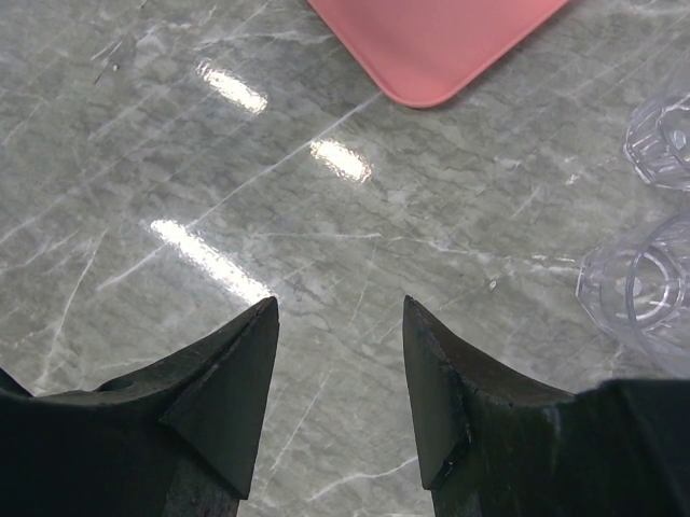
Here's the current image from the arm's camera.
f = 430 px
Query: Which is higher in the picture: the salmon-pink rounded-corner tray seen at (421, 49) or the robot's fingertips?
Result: In the picture, the salmon-pink rounded-corner tray seen at (421, 49) appears higher than the robot's fingertips.
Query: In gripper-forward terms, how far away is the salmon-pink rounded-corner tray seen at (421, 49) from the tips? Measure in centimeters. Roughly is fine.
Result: I'd say 21 centimeters.
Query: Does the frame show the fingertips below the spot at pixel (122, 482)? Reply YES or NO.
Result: NO.
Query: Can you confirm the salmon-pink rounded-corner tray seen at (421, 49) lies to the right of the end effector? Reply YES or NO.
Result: YES
